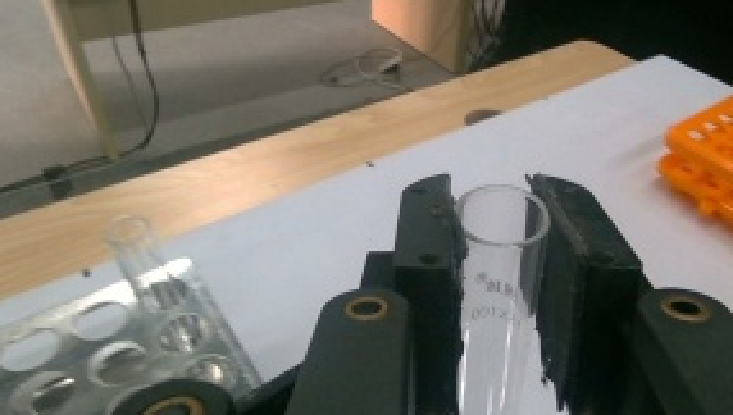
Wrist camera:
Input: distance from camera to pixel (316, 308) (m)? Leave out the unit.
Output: 0.32
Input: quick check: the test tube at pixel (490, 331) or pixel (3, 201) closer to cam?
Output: test tube at pixel (490, 331)
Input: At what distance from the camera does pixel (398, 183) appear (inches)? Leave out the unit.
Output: 16
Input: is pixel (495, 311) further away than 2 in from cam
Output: Yes
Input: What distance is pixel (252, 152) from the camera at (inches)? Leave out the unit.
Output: 19
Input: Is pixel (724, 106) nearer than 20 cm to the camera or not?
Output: No
